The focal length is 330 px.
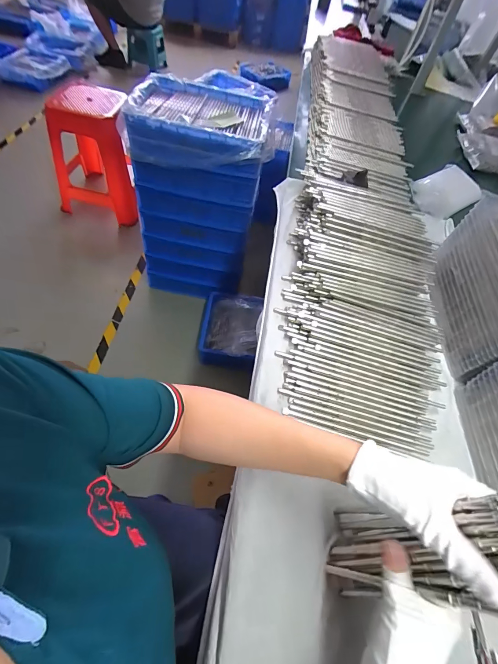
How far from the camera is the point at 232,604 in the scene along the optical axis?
33.2cm

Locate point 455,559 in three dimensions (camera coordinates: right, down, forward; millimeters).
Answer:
(141, 155, 222)

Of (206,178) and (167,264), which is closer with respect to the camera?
(206,178)

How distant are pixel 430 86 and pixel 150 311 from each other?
155.8cm

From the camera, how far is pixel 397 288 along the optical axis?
57.6 centimetres

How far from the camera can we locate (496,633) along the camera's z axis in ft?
1.148

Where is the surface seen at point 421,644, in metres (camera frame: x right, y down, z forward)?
(0.134, 0.243, 0.252)

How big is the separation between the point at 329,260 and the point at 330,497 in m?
0.376

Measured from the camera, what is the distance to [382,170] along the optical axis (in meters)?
0.786

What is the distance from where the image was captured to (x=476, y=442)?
47.3cm

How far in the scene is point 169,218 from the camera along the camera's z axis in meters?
1.162

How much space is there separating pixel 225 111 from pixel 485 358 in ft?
3.359

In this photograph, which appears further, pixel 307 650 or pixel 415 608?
pixel 307 650

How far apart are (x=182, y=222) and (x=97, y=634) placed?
1147 mm

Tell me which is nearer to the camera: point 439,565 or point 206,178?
point 439,565

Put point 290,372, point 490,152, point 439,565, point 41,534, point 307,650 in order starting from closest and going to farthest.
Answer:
point 41,534 < point 439,565 < point 307,650 < point 290,372 < point 490,152

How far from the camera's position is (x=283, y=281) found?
1.966ft

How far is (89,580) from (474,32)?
210.0 centimetres

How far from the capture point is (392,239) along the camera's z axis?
0.604 meters

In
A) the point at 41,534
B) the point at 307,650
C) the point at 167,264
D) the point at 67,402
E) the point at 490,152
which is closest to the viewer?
the point at 41,534

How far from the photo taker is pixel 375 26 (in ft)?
5.109

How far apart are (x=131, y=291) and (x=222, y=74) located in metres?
1.283

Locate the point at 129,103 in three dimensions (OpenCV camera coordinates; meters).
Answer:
(-0.349, -0.667, 0.947)
